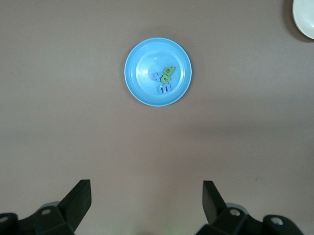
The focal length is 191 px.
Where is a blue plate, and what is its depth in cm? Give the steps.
Location: (158, 71)
Endpoints: (158, 37), (158, 106)
Apparent span = 106 - 37 = 69 px
True span ≈ 20.1 cm
Distance = focal length · true span / apparent span = 191 · 20.1 / 69 = 55.6 cm
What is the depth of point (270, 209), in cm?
67.3
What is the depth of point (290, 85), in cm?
59.0
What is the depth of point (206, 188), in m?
0.138
